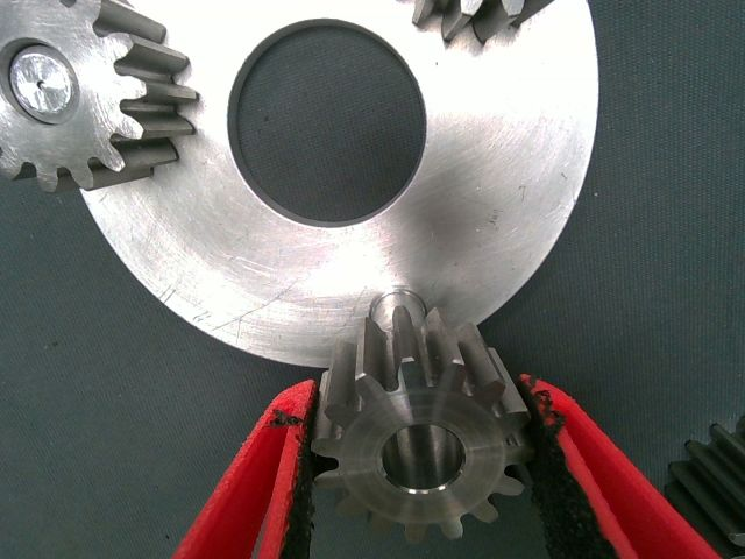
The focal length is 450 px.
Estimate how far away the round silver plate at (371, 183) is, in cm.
12.1
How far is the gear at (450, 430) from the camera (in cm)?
8.2
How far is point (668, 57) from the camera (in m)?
0.12
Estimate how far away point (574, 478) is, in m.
0.07
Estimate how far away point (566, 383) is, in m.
0.15
